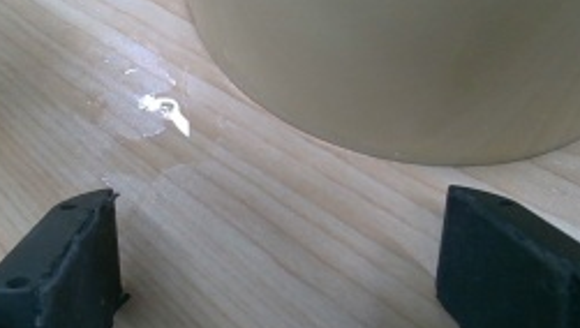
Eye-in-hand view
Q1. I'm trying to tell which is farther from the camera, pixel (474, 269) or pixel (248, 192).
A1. pixel (248, 192)

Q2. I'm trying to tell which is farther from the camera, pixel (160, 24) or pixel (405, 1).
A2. pixel (160, 24)

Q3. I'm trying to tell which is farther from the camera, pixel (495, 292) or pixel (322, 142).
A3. pixel (322, 142)

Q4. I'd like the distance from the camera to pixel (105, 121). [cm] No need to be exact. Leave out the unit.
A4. 12

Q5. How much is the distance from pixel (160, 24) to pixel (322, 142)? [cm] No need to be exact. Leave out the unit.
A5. 6

